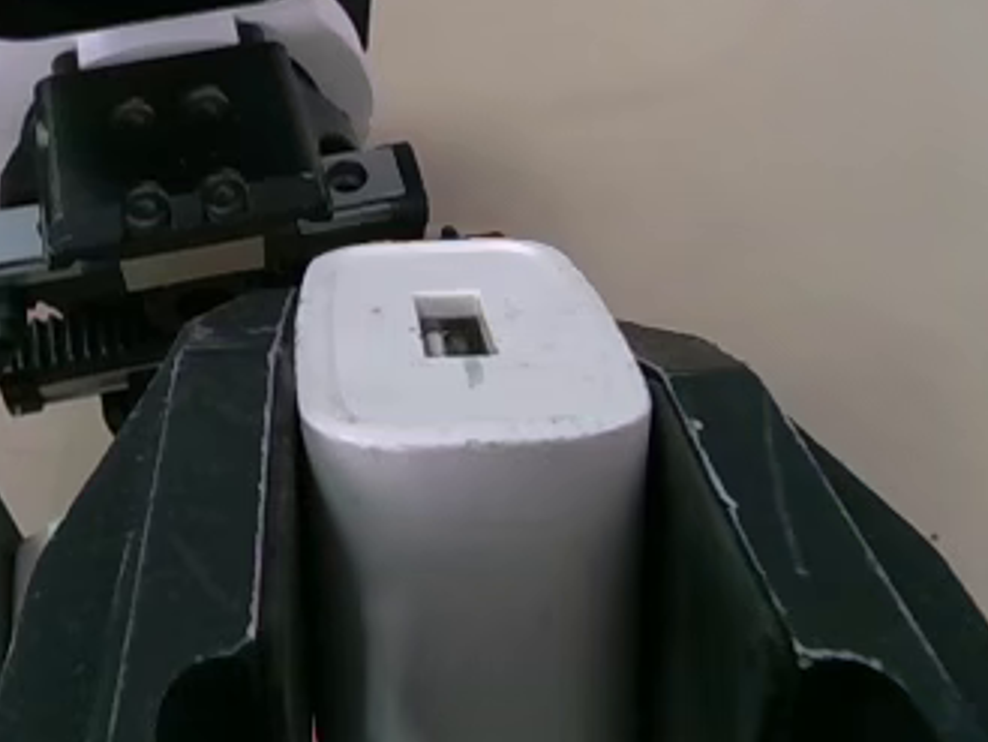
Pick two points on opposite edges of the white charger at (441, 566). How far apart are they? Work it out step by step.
Physical span ≈ 1.9 cm
Edge pixels: (316, 566), (635, 566)
Span in the image = 635 - 316 = 319 px
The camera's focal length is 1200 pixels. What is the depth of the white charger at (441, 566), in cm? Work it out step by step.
Depth = focal length · physical span / span in the image = 1200 · 1.9 / 319 = 7.1 cm
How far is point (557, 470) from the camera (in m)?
0.069
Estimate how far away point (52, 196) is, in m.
0.152
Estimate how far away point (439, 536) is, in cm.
6.9
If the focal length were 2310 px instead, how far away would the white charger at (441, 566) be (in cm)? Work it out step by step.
Depth = focal length · physical span / span in the image = 2310 · 1.9 / 319 = 13.8 cm
